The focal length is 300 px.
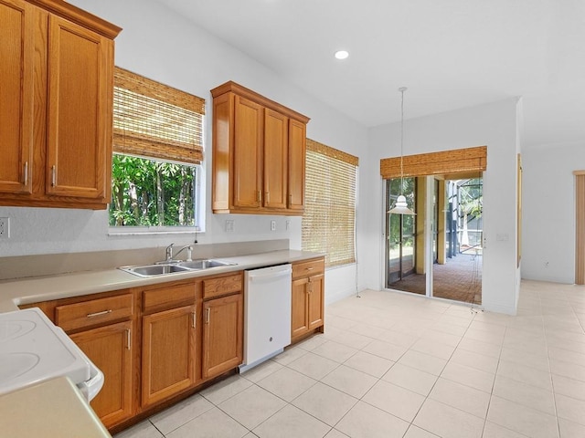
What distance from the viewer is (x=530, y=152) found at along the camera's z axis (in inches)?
260

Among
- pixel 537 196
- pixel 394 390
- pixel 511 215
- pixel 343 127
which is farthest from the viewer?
pixel 537 196

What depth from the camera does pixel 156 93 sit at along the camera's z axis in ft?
8.32

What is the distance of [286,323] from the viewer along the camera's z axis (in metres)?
2.91

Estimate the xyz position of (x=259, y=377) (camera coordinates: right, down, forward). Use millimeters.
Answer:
(-278, 1322, 2525)

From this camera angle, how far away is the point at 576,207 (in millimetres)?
6145

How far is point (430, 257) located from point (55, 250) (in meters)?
4.81

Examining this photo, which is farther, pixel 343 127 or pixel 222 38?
pixel 343 127

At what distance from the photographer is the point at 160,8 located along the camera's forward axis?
2.54 m

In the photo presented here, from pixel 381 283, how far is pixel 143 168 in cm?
433

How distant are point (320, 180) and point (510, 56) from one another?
8.31 feet

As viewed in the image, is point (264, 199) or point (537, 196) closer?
point (264, 199)

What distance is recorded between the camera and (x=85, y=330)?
1.66m

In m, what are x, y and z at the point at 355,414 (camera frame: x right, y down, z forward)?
(0.43, 1.34, 2.06)

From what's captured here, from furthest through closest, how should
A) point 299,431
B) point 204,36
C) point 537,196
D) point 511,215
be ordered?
point 537,196
point 511,215
point 204,36
point 299,431

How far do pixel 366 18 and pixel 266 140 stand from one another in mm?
1380

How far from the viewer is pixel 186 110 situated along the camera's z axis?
276 centimetres

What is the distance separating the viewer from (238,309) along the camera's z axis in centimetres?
250

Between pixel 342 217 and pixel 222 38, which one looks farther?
pixel 342 217

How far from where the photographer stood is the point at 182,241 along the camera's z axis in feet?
8.87

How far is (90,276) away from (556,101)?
19.4 ft

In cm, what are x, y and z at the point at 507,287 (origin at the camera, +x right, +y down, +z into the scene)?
(295, 95, 416)

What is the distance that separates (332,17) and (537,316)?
15.0 ft
